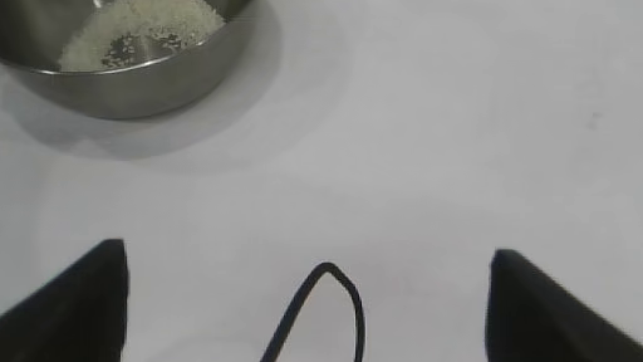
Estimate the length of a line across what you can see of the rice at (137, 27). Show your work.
Physical size ≈ 11.9 cm
Opposite edges: (62, 51), (209, 5)
Size in the image = √((209 - 62)² + (51 - 5)²) = 154 px
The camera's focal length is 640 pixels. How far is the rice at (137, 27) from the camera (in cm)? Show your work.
Distance = focal length · physical size / size in the image = 640 · 11.9 / 154 = 49.5 cm
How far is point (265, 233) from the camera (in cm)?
40.4
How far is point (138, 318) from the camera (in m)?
0.367
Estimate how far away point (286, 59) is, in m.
0.506
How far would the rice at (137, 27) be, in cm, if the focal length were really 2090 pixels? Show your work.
Distance = focal length · physical size / size in the image = 2090 · 11.9 / 154 = 161.5 cm
